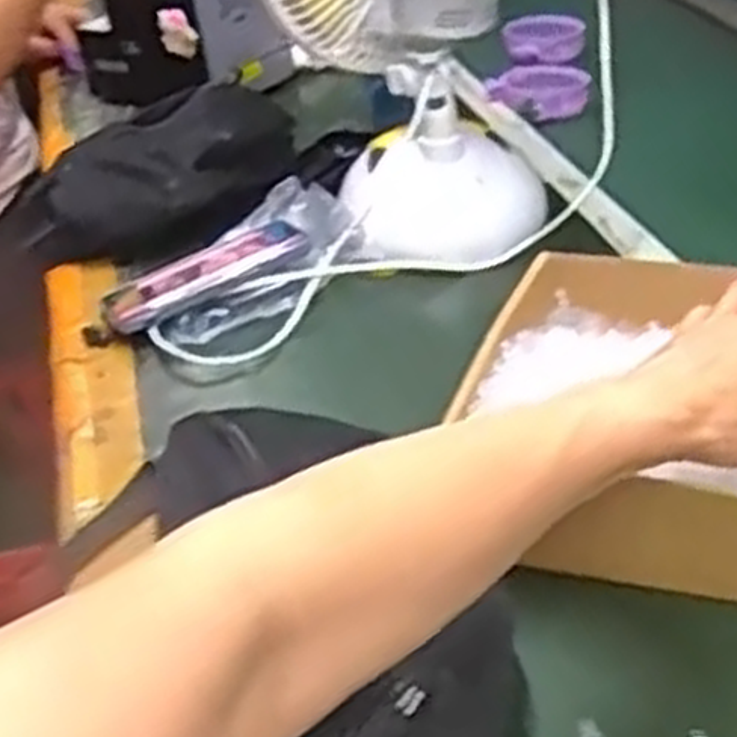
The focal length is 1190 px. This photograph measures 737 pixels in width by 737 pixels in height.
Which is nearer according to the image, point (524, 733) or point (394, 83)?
point (524, 733)

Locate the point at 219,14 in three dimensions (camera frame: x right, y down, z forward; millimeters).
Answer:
(-140, -336, 1117)

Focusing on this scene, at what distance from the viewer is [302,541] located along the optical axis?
0.351 meters

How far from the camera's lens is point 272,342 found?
0.797 metres

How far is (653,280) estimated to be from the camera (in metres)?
0.693

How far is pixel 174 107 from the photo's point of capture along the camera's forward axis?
40.98 inches

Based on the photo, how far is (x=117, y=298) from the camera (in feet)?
2.790

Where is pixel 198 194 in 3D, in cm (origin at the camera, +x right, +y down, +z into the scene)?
(-13.0, -13.5, 91.9)

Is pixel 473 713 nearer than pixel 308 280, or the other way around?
pixel 473 713

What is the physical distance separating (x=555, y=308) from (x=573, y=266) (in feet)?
0.091

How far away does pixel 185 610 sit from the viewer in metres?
0.318

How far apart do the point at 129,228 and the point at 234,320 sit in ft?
0.509

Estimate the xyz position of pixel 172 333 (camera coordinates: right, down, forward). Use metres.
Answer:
(-0.130, -0.025, 0.810)

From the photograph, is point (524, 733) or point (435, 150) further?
point (435, 150)

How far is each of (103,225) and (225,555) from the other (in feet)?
2.016

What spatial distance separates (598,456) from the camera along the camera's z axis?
0.440 metres

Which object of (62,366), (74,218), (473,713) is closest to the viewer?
(473,713)

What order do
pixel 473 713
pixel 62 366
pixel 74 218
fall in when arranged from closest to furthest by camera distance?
pixel 473 713
pixel 62 366
pixel 74 218

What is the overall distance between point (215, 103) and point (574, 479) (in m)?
0.711

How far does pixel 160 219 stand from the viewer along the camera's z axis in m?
0.912

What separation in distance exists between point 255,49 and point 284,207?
0.307 m

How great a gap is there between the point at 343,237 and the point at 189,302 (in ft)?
0.379

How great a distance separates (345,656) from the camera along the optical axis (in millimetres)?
365
